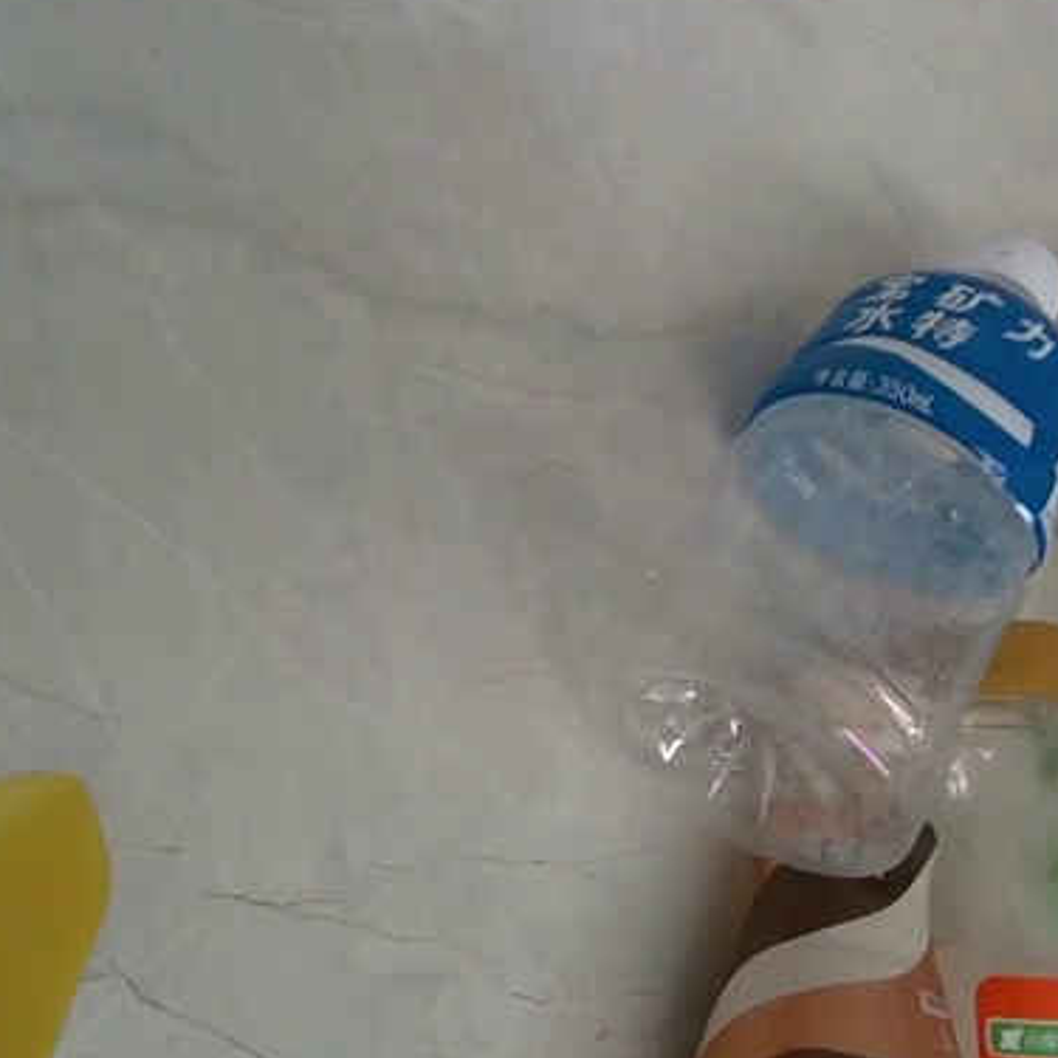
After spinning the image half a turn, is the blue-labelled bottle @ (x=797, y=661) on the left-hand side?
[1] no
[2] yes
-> 2
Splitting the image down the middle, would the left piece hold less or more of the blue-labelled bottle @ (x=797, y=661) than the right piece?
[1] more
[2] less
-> 2
